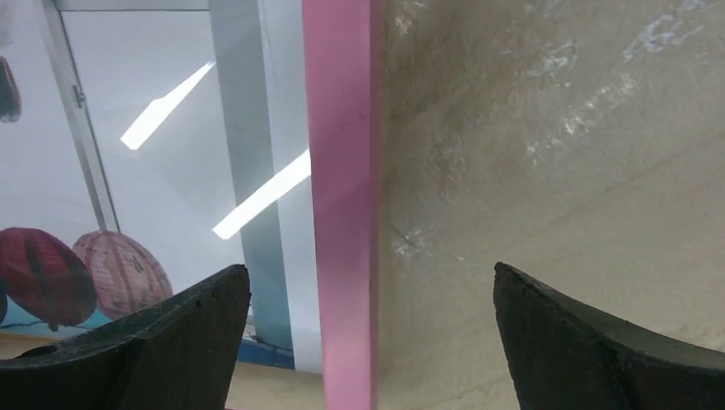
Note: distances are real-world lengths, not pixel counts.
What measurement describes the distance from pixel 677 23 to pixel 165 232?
0.22m

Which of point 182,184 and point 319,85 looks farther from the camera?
point 182,184

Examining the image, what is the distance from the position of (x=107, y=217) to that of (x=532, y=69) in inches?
7.81

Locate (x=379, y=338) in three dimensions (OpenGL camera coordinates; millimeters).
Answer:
(9, -67, -220)

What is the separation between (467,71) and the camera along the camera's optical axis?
0.16 m

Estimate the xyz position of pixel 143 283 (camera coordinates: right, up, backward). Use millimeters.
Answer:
(-112, -40, -225)

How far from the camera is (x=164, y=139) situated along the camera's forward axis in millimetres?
186

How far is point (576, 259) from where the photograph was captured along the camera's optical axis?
18.3cm

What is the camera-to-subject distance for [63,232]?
8.61 inches

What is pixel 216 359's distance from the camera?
0.383ft

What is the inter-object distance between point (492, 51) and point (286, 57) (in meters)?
0.07

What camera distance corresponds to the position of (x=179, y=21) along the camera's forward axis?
0.534ft

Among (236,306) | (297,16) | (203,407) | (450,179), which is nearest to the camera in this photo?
(203,407)

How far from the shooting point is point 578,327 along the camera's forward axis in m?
0.09

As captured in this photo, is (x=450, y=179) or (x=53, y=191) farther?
(x=53, y=191)

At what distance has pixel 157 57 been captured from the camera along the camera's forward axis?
170 millimetres

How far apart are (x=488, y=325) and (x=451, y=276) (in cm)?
3.3

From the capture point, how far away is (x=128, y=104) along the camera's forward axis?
18.2 cm

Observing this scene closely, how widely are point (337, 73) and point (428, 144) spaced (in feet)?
0.17

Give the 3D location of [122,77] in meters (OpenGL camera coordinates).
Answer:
(-0.097, 0.051, -0.177)

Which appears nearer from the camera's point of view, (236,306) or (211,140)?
(236,306)

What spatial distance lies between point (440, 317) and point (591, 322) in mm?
121

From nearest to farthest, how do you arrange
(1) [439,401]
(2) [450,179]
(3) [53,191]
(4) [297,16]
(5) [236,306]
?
1. (5) [236,306]
2. (4) [297,16]
3. (2) [450,179]
4. (3) [53,191]
5. (1) [439,401]
